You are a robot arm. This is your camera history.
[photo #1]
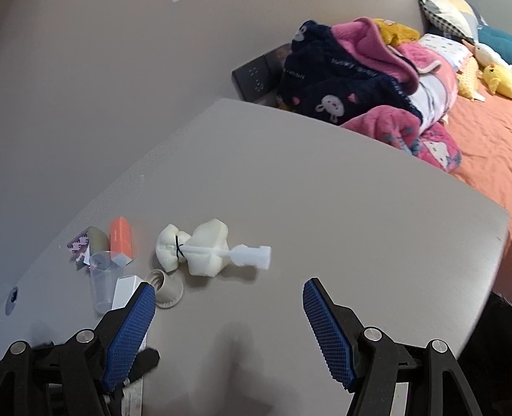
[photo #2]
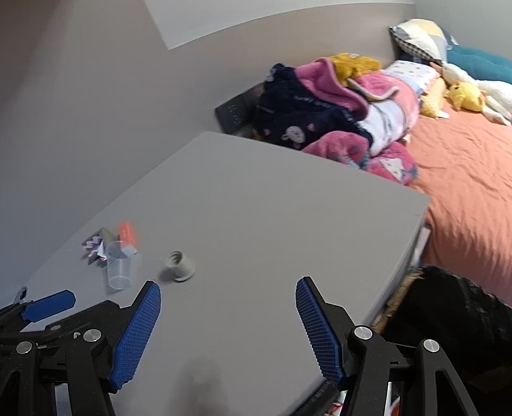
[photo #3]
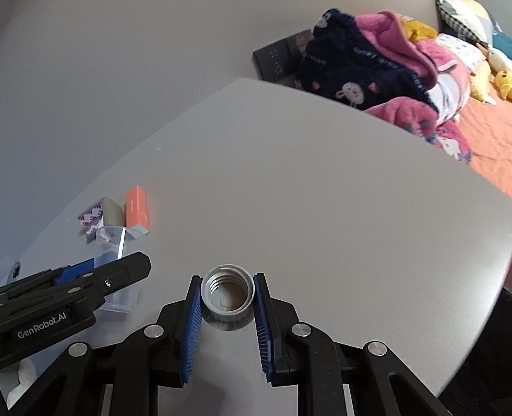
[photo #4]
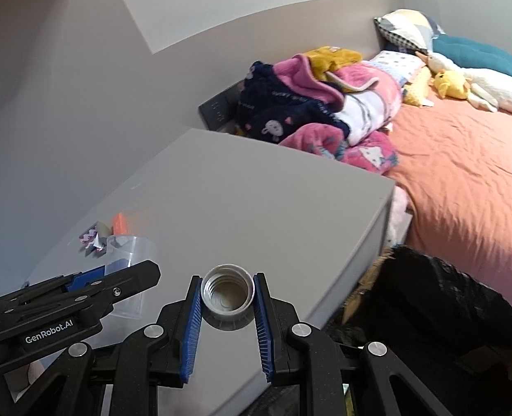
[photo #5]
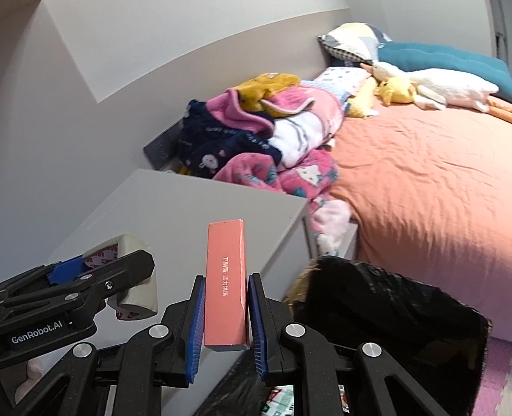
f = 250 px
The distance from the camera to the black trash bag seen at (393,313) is 12.8 inches.
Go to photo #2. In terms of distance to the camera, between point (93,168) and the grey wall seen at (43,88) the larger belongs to point (93,168).
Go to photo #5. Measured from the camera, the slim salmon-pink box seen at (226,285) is 4.4 inches away.
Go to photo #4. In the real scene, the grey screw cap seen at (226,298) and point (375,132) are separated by 28.4 inches, point to point.
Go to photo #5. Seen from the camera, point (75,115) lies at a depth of 18.0 inches.
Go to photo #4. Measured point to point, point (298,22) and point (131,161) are 29.6 inches apart.
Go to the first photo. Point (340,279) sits 7.0 inches from the camera.
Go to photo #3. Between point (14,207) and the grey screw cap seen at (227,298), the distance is 16.8 inches.
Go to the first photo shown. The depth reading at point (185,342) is 7.1 inches.
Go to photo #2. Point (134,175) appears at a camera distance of 19.5 inches.
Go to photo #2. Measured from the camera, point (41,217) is 14.6 inches away.
